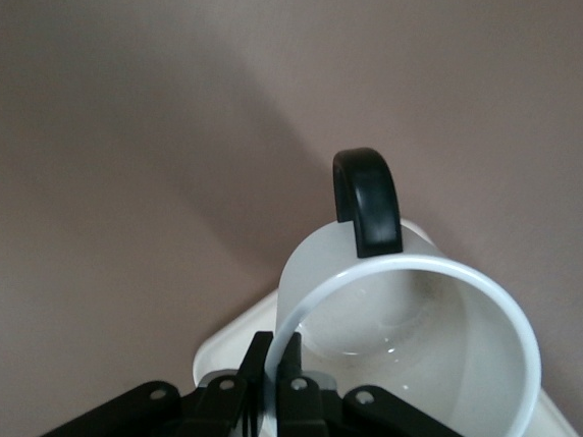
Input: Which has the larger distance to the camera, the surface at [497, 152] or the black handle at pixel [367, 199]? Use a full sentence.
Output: From the camera's viewpoint, the farther of the surface at [497, 152] and the black handle at pixel [367, 199] is the surface at [497, 152].
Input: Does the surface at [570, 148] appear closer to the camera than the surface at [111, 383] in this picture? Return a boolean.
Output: True
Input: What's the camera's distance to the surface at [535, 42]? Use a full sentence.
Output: The surface at [535, 42] sits 27.4 centimeters from the camera.
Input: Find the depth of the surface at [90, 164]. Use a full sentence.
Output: The camera sees the surface at [90, 164] at a depth of 32.4 centimeters.
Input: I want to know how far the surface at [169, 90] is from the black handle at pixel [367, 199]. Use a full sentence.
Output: The distance separating the surface at [169, 90] and the black handle at pixel [367, 199] is roughly 24.0 centimeters.
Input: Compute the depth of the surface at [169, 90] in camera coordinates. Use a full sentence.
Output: The range from the camera to the surface at [169, 90] is 31.0 centimeters.
